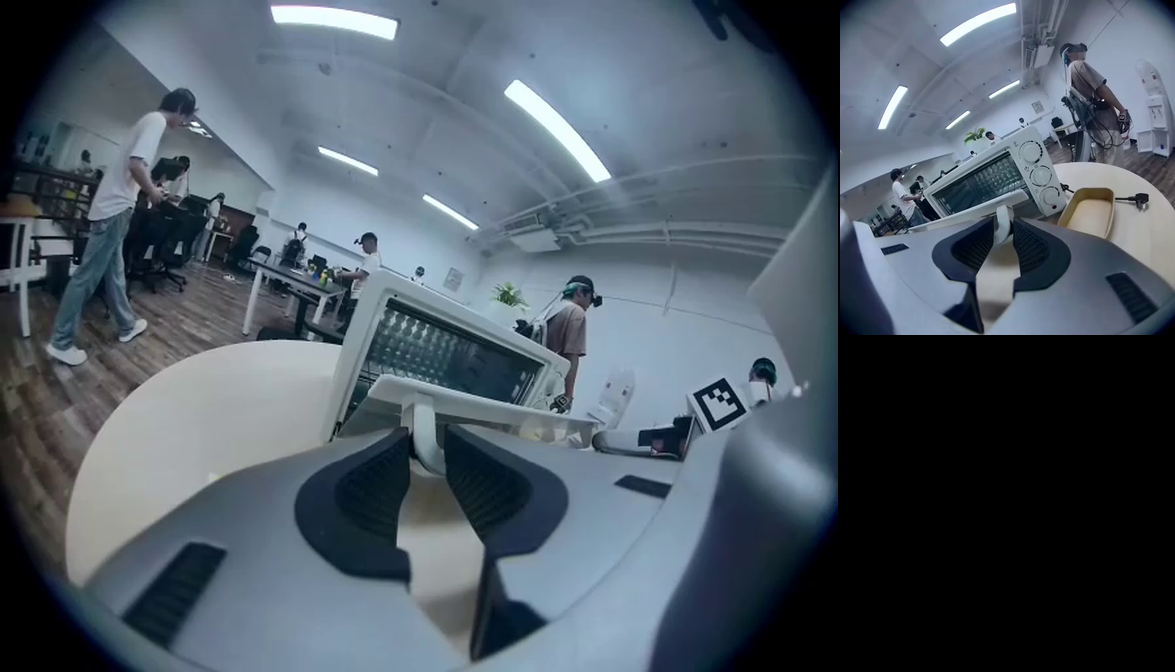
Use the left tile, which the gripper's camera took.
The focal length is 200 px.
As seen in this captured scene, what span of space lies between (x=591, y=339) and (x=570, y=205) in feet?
6.183

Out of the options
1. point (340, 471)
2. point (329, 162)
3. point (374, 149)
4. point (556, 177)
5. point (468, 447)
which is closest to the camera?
point (340, 471)

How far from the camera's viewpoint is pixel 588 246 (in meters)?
2.450

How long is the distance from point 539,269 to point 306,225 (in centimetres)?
484.0

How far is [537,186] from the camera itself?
228.6cm

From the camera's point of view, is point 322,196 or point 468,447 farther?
point 322,196

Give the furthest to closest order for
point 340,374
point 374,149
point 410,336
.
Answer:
point 374,149 > point 410,336 > point 340,374

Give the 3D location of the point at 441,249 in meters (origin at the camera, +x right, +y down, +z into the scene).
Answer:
(0.504, -1.952, 4.539)

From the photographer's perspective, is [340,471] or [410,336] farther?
[410,336]

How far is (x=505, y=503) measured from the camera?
0.197 feet

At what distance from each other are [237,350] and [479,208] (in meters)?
4.466

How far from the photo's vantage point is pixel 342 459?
68mm

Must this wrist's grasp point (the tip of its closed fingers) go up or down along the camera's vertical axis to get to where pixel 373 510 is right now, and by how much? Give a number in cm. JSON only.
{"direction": "down", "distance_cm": 2.7}

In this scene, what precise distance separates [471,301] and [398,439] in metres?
5.185

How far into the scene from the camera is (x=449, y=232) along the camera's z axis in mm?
4450

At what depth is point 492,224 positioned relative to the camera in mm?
3480

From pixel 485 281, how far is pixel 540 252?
1519 mm

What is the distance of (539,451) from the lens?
69mm

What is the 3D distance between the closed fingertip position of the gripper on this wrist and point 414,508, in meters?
0.214

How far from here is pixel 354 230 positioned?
3.939 m

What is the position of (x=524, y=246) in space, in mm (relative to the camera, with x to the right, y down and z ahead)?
(1983, -1607, 3375)

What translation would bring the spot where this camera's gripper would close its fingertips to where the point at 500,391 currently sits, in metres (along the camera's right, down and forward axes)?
(0.169, 0.081, 0.300)

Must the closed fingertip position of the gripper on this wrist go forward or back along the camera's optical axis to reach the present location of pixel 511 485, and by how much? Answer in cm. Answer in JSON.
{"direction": "back", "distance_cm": 5.0}

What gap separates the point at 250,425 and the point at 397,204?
482.9cm

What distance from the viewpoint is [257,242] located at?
3.467 meters

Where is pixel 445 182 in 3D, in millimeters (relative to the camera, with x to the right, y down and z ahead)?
(476, -2832, 3251)
